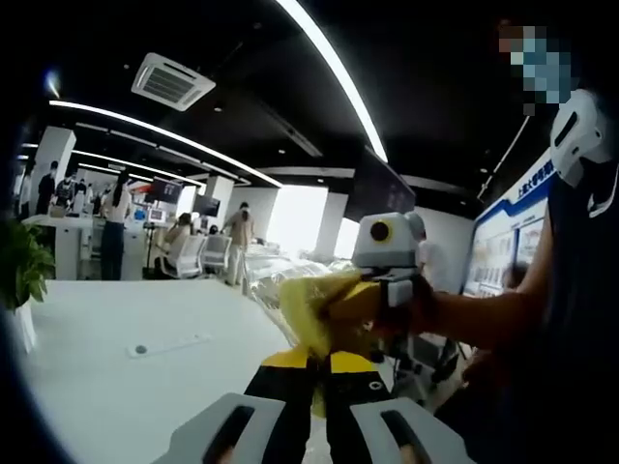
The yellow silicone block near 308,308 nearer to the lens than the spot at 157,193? Yes
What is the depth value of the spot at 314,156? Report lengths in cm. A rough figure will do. Approximately 310 centimetres
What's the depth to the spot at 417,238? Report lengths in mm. Approximately 267 millimetres
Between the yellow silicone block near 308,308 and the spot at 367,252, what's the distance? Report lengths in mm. Approximately 192 millimetres
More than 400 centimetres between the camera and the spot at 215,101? No
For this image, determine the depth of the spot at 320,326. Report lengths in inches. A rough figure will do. Approximately 4 inches
